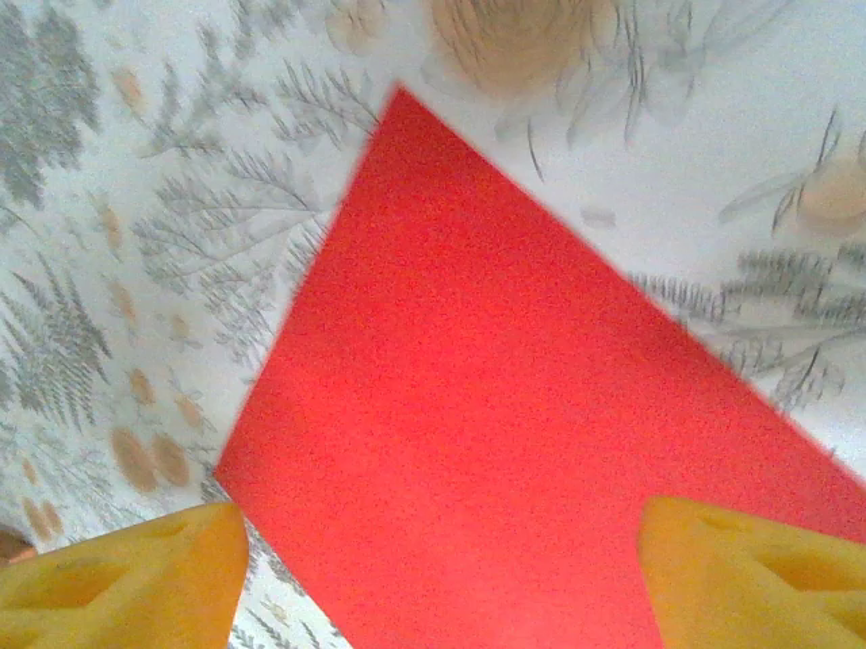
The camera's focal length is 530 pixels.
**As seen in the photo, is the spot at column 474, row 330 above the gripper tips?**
yes

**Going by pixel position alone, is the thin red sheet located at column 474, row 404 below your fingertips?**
no

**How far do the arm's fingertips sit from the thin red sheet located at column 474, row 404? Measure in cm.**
6.0 cm

